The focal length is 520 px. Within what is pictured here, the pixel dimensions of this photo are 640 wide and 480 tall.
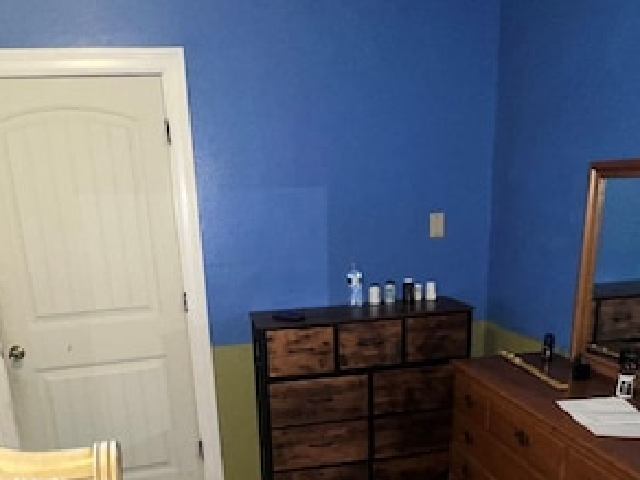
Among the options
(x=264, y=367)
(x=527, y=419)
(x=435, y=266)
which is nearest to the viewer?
(x=527, y=419)

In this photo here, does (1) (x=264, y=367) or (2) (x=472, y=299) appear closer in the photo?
(1) (x=264, y=367)

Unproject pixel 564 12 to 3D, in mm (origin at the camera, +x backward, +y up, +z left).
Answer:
(-2390, 859, -963)

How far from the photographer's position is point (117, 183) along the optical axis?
2.42m

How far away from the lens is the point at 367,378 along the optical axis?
2.38 meters

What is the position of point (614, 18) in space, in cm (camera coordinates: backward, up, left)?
(-213, 74, -104)

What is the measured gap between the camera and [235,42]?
8.28ft

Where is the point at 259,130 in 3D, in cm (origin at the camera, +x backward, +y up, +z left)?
(-257, 47, 29)

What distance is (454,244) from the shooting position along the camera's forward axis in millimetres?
2842

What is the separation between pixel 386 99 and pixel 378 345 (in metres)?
1.18

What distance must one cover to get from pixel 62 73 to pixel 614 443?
8.09ft

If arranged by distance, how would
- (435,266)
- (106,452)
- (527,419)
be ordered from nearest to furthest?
(106,452) → (527,419) → (435,266)

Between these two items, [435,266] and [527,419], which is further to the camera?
[435,266]

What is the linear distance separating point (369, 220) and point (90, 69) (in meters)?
1.42

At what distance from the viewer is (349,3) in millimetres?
2645

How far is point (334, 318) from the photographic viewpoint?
2.44m

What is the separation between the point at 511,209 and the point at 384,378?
1.04 metres

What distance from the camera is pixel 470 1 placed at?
2782 mm

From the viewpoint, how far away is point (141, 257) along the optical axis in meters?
2.46

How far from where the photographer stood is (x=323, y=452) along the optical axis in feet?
7.71

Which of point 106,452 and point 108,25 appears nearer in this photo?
point 106,452

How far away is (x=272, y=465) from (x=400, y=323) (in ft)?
2.93

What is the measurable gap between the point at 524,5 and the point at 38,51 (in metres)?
2.11
